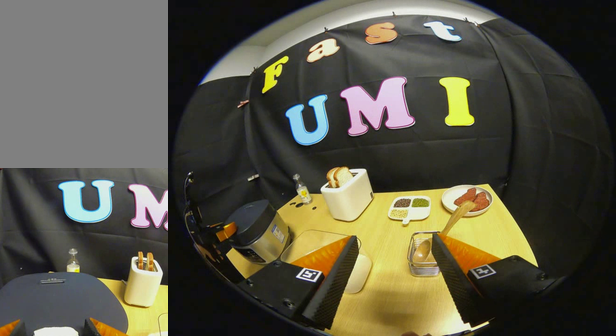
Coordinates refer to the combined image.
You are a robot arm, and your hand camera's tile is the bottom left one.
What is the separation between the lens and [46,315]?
15.2cm

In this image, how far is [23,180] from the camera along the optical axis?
2.412 feet

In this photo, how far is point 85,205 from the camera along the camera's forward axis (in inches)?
27.67

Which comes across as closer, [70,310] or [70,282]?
[70,310]

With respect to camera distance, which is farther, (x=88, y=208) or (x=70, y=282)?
(x=88, y=208)

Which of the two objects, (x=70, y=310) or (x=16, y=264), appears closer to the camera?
(x=70, y=310)

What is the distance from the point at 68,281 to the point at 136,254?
0.550 m

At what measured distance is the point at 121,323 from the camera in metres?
0.146

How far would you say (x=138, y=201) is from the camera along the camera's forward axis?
2.072 ft

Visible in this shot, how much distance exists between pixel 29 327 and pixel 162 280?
2.557 feet

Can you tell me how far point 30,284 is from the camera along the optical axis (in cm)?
22.7

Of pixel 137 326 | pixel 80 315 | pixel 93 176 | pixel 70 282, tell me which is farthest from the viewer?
pixel 93 176

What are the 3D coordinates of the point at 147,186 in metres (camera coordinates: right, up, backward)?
(0.378, 0.428, -0.596)

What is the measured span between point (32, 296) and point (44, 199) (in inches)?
28.99

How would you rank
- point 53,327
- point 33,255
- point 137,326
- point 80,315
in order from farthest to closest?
point 33,255 → point 137,326 → point 80,315 → point 53,327

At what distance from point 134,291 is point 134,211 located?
1.549 ft

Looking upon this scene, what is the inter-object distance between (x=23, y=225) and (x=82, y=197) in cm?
41.9

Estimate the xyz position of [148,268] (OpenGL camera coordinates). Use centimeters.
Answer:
(25.1, -6.1, -46.6)

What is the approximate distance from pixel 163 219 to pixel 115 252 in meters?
0.363

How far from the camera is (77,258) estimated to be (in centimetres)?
75.0

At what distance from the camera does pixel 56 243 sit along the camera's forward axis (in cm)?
76.0

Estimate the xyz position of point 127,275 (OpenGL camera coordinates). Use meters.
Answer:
(0.253, -0.141, -0.719)

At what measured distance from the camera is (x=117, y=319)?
0.153 metres
